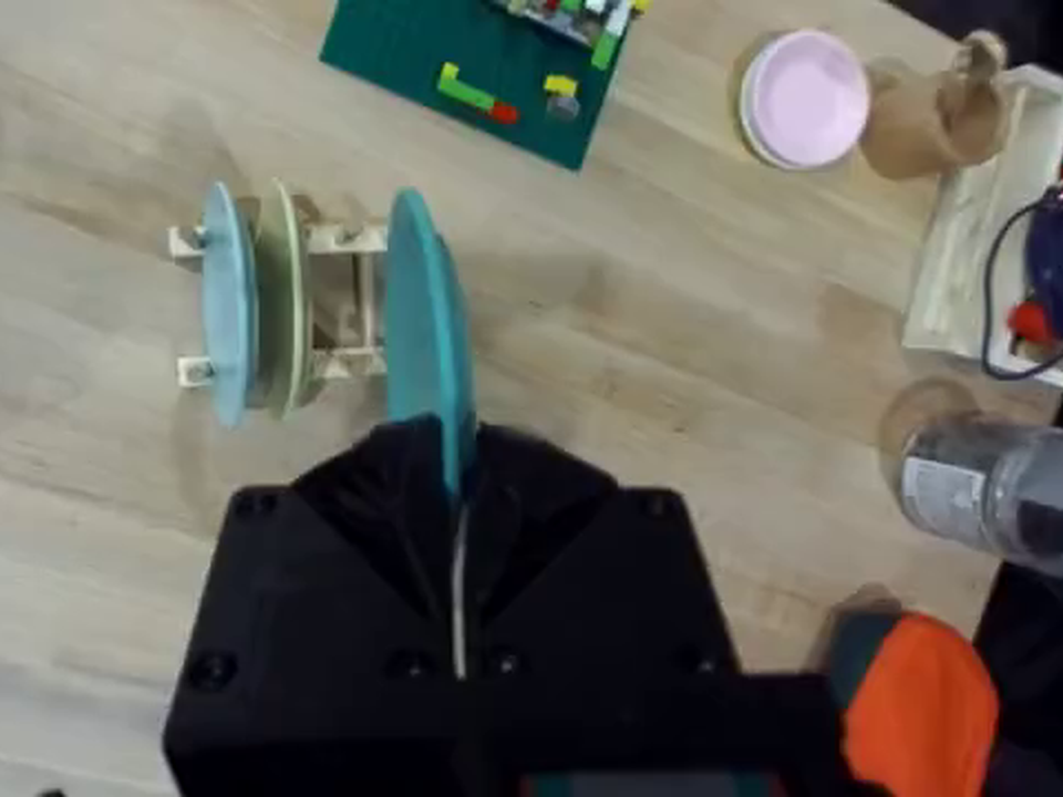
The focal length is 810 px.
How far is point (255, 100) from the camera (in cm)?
43.5
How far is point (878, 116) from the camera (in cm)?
51.0
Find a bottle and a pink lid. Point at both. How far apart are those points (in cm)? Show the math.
Bottle: pixel (1013, 488), depth ≈ 47.7 cm
Pink lid: pixel (807, 78), depth ≈ 49.8 cm
Difference across the image ≈ 27.4 cm
Depth difference = 49.8 - 47.7 = 2.1 cm
Distance = √(difference across the image² + depth difference²) = √(27.4² + 2.1²) = 27.5 cm
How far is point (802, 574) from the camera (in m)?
0.543
